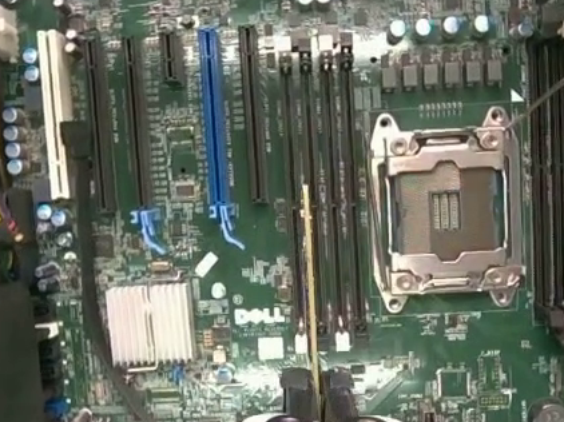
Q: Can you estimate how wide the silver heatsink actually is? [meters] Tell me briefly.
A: My estimate is 0.046 m.
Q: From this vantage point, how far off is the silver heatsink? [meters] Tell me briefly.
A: It's 0.282 m away.
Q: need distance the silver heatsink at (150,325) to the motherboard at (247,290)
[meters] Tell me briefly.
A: Estimated: 0.055 m.
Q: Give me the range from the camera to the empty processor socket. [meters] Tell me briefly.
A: About 0.272 m from the camera.
